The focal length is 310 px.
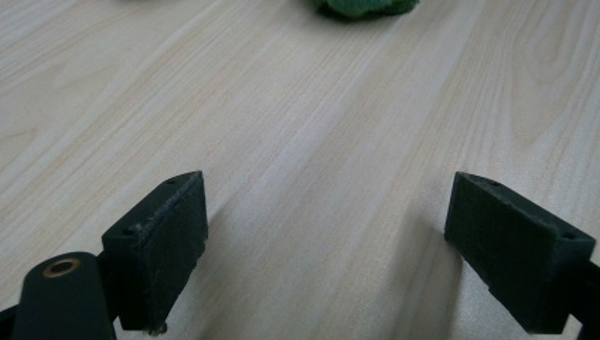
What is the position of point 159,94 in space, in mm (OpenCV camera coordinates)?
(-61, -33, 133)

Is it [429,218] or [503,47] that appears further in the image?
[503,47]

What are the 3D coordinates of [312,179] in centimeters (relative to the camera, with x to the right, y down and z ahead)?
(0.4, 0.3, 11.4)

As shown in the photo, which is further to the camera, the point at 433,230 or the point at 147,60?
the point at 147,60

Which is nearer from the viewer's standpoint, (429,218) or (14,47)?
(429,218)

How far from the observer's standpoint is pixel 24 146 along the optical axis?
0.394 feet

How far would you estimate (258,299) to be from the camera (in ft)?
0.31

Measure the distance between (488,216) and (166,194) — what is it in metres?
0.08

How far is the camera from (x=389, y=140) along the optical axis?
0.12 metres

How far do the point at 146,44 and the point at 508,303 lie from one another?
17.1 centimetres

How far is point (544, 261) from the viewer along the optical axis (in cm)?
5.9

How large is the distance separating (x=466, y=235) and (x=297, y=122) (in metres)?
0.07

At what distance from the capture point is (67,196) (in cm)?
11.0

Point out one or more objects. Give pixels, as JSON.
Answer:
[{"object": "garment", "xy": [365, 6]}]

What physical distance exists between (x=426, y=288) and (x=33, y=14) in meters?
0.22

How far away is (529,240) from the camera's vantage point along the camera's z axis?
0.06 m

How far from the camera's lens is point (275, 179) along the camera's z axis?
114 millimetres

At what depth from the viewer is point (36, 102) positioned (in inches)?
5.14
